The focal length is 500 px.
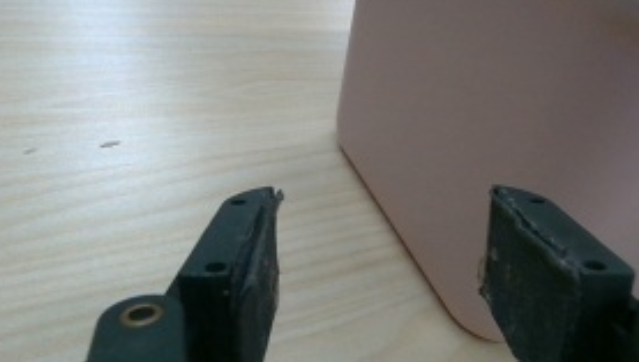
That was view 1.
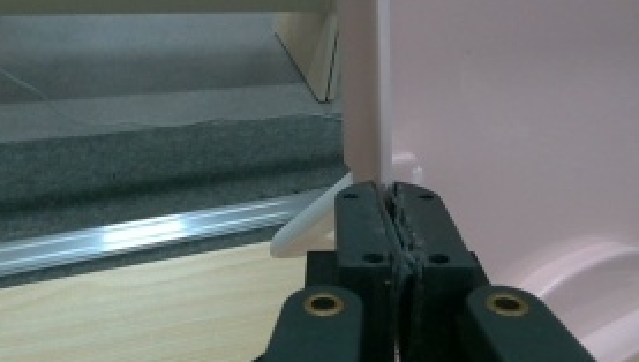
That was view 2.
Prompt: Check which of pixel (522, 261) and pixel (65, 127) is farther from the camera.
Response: Pixel (65, 127) is farther.

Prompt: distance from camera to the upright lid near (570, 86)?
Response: I'd say 19.8 cm.

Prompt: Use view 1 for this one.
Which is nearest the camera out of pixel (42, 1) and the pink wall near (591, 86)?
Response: Should be the pink wall near (591, 86).

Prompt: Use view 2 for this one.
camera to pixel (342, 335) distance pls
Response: Estimated at 6.5 cm.

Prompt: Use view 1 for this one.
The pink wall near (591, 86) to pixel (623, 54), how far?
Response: Around 1.0 cm.

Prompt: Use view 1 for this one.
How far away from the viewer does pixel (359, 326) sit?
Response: Roughly 18.0 cm from the viewpoint.

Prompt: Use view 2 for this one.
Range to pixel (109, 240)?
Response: It's about 114.5 cm away.

